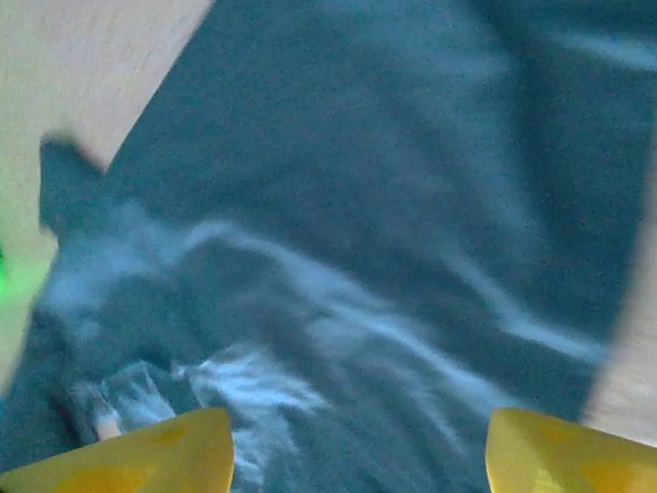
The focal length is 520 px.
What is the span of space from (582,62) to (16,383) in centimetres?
51.4

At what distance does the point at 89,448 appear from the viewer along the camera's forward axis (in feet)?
0.251

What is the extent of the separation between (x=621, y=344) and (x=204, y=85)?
0.765 ft

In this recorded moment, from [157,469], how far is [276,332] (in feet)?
0.724

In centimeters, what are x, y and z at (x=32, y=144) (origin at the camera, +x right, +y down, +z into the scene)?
(-24.5, -8.5, 43.6)

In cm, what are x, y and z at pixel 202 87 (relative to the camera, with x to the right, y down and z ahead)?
(-6.8, -8.6, 28.1)

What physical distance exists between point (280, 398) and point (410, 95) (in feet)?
0.613

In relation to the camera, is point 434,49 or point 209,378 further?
point 209,378

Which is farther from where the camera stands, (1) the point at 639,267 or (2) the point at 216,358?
(2) the point at 216,358

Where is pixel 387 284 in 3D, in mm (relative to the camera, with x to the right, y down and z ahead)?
(27, 17, 233)

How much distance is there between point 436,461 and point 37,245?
41.4 centimetres

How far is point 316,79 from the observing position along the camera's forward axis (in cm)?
23.1

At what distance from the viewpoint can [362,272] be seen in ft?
0.792

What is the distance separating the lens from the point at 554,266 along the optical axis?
18.2cm

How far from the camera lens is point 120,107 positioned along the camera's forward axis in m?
0.338

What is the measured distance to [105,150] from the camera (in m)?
0.365

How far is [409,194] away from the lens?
0.216 meters

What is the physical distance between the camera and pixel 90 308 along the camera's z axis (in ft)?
1.361

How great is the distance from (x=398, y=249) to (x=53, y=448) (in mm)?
425

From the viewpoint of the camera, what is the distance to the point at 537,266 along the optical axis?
0.186 meters

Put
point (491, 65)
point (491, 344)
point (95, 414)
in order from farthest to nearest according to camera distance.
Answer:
1. point (95, 414)
2. point (491, 344)
3. point (491, 65)

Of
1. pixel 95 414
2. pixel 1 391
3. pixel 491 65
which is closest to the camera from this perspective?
pixel 491 65

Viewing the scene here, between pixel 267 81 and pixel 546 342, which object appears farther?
pixel 267 81
